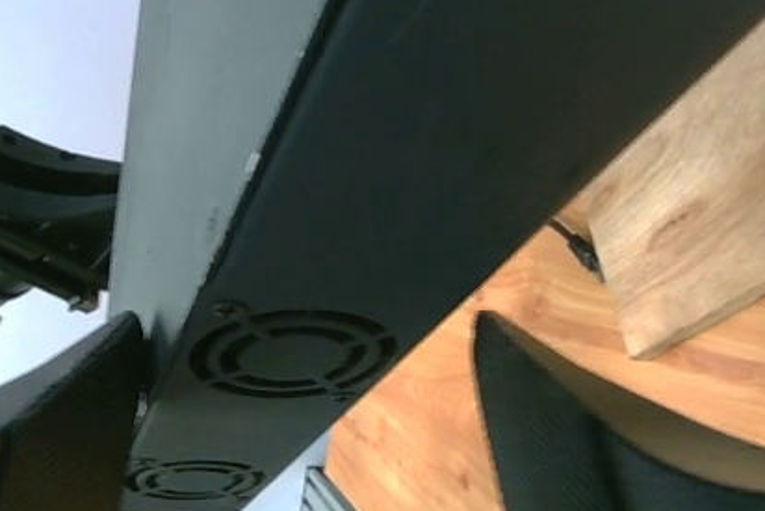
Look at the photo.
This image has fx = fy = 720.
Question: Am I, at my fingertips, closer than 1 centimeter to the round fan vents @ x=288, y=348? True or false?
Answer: false

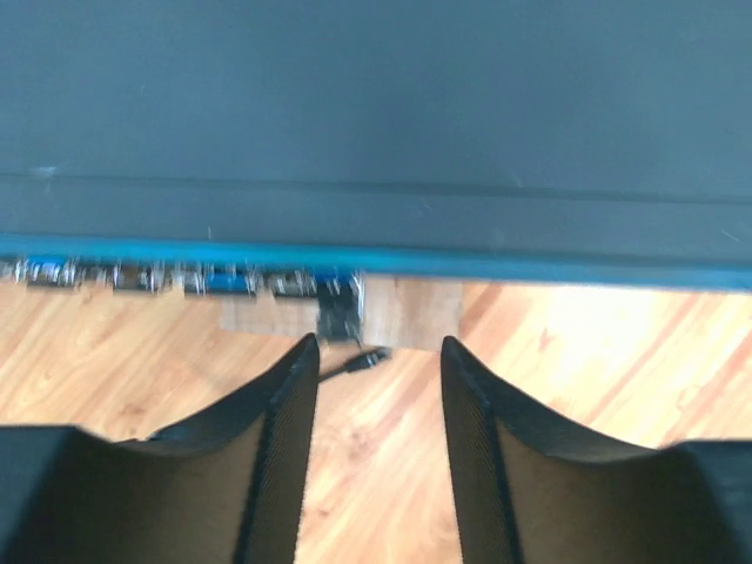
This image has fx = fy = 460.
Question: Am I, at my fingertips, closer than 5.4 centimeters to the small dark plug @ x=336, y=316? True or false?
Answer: true

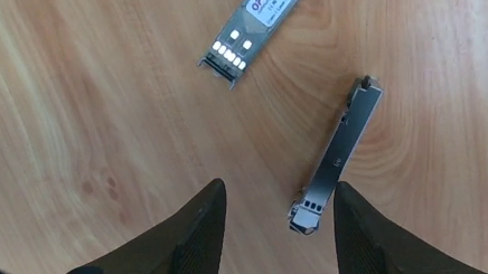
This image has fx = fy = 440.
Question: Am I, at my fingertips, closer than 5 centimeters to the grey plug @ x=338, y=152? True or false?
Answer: true

